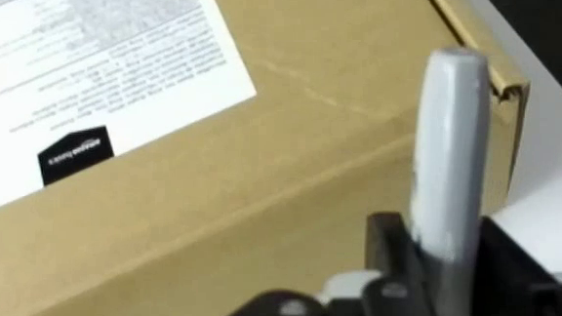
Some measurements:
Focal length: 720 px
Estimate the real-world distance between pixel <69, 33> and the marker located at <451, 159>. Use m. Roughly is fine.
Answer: 0.20 m.
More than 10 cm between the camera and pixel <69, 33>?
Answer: Yep.
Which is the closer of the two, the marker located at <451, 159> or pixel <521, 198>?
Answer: The marker located at <451, 159>.
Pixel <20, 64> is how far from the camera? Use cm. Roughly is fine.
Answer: 29 cm.
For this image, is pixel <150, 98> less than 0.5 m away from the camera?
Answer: Yep.
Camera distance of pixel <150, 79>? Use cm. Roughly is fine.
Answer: 27 cm.
